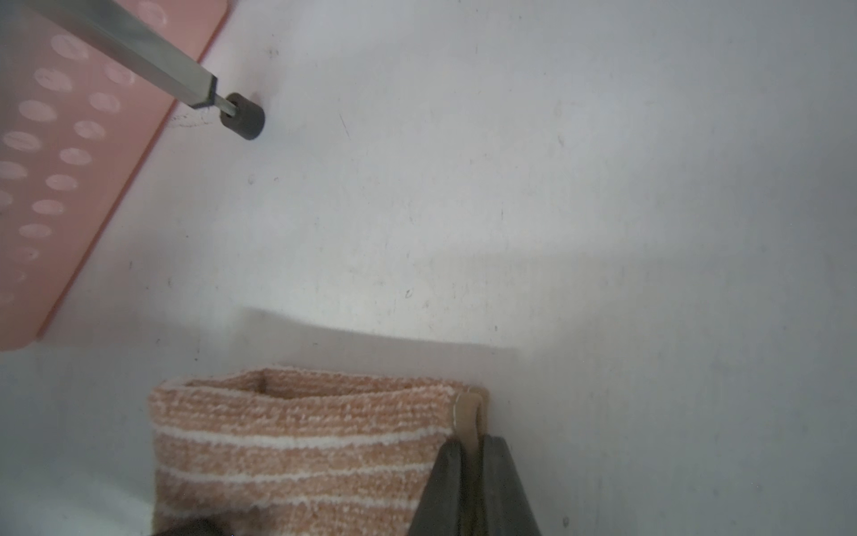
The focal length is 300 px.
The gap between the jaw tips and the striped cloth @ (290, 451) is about 4.7 centimetres.
